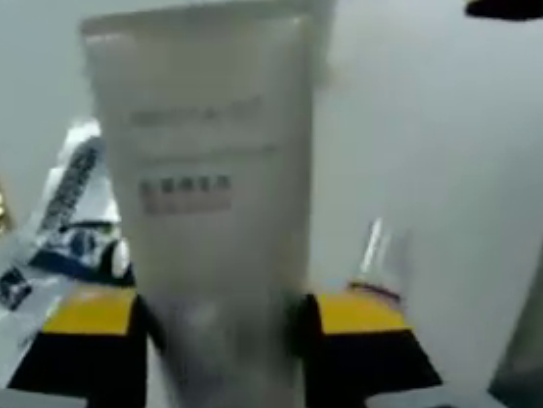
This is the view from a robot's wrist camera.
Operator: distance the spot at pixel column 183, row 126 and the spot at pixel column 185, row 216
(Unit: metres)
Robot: 0.018 metres.
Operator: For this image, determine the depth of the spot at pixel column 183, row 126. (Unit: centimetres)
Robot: 7.0 centimetres.
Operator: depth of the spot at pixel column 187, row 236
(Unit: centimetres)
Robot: 8.1 centimetres.
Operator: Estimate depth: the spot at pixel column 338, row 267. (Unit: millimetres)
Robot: 230 millimetres.
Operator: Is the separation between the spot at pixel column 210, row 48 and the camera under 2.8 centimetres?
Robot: Nope.
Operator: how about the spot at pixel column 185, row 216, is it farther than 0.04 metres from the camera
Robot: Yep.
